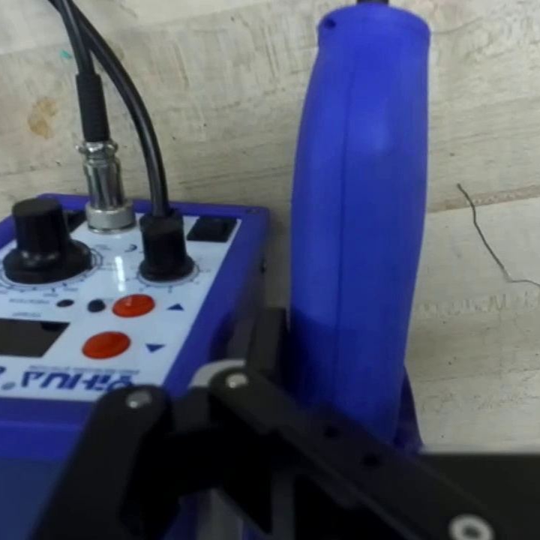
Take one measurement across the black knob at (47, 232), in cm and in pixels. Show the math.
True span ≈ 2.7 cm
Endpoints: (47, 198), (47, 282)
Span in pixels = 282 − 198 = 84 px
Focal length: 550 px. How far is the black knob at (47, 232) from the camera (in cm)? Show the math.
Distance from the camera = focal length × true span ÷ span in pixels = 550 × 2.7 ÷ 84 = 17.7 cm
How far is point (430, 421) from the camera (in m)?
0.29
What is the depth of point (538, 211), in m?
0.24
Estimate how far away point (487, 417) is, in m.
0.29
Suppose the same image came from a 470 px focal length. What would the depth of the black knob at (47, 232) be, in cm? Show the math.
Distance from the camera = focal length × true span ÷ span in pixels = 470 × 2.7 ÷ 84 = 15.1 cm
